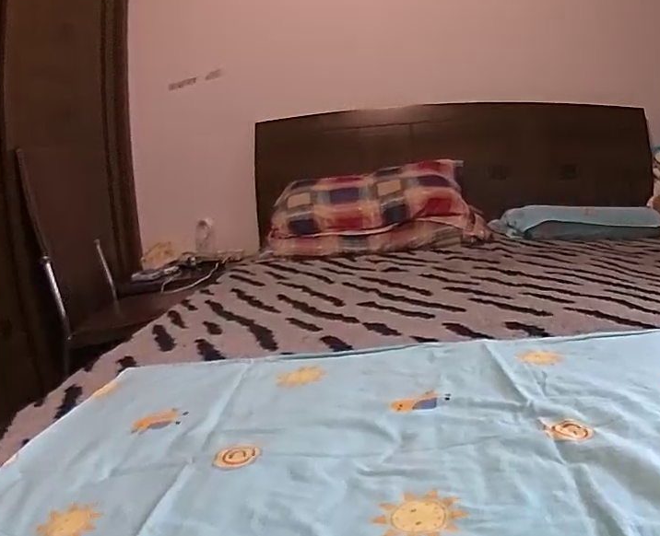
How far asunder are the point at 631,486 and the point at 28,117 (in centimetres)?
183.0

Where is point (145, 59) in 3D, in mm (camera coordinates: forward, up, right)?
(2184, 895, -789)

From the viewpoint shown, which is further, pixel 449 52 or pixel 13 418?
pixel 449 52

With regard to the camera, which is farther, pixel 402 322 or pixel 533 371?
pixel 402 322

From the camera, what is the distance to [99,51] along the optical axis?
6.591ft

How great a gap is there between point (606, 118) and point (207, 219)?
1.56 meters

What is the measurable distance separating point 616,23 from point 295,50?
1228 millimetres

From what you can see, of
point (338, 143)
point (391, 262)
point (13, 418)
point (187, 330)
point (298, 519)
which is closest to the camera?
point (298, 519)

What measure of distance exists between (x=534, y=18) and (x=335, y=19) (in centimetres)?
74.1

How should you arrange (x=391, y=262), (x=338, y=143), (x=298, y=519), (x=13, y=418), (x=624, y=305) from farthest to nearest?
1. (x=338, y=143)
2. (x=391, y=262)
3. (x=624, y=305)
4. (x=13, y=418)
5. (x=298, y=519)

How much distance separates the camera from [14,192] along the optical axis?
4.888 ft

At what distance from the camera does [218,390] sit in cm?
66.1

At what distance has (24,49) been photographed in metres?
1.52

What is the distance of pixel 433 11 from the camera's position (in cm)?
200.7

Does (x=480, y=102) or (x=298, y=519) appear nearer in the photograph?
(x=298, y=519)

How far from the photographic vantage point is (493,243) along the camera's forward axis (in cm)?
161.5

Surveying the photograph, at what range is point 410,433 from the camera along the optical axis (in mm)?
476

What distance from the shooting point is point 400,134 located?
2030 millimetres

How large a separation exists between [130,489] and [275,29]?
2005mm

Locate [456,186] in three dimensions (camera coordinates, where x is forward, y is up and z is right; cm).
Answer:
(184.6, 27.8, 40.7)

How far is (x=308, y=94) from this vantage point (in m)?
2.11

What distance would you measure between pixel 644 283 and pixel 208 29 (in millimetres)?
1878

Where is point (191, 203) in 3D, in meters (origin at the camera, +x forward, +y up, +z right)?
(2.217, 0.273, -0.553)
